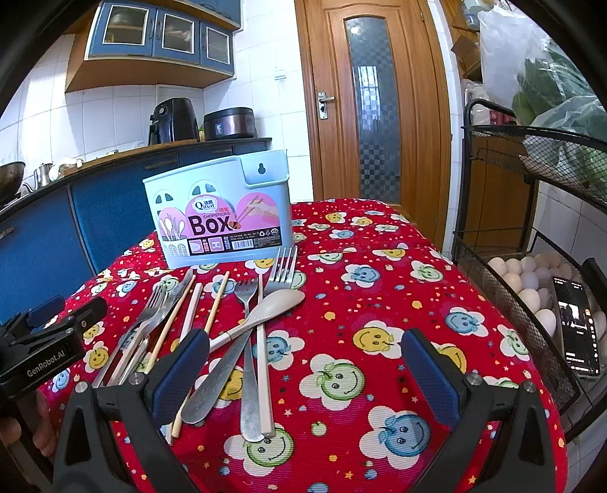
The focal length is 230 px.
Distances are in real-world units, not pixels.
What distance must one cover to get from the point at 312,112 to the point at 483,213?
109.5 cm

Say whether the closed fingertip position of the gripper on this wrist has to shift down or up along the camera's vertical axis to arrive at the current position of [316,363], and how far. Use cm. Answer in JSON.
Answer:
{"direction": "down", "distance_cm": 2.9}

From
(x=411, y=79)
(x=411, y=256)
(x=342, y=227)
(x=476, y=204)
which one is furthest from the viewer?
(x=411, y=79)

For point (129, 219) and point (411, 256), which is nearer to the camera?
point (411, 256)

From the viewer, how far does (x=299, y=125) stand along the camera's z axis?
1279 mm

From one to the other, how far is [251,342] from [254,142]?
53.15 inches

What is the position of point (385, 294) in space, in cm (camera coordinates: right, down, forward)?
(7.3, 2.8, 19.8)

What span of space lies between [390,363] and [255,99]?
5.447 feet

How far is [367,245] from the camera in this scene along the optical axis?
12.00 inches

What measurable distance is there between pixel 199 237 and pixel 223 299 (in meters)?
0.10

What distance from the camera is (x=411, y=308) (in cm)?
17.6

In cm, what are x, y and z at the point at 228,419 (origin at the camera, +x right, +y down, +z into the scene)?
(-4.5, 9.4, 11.2)

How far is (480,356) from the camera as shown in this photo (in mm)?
117

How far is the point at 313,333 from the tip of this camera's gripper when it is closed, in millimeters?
44

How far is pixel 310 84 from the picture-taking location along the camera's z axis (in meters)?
1.11

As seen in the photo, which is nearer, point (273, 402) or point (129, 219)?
point (273, 402)

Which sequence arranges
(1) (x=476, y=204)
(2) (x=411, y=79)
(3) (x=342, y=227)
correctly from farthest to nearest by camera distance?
(2) (x=411, y=79) → (1) (x=476, y=204) → (3) (x=342, y=227)

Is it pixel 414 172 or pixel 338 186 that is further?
pixel 338 186

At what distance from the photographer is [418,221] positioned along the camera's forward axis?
1.32 m

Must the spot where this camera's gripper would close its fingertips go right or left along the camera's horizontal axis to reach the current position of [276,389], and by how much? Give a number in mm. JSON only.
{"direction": "left", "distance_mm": 18}

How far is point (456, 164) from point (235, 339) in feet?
4.78

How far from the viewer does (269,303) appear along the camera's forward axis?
0.19 metres

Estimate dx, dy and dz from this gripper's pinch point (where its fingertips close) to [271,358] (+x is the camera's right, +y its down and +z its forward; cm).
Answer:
(-2.4, 3.0, 2.4)

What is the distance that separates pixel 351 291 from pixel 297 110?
141.7 cm

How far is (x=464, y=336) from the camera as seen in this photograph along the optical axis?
13.5 centimetres

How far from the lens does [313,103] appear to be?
1.17 metres

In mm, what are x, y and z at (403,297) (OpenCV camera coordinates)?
(87, 30, 189)
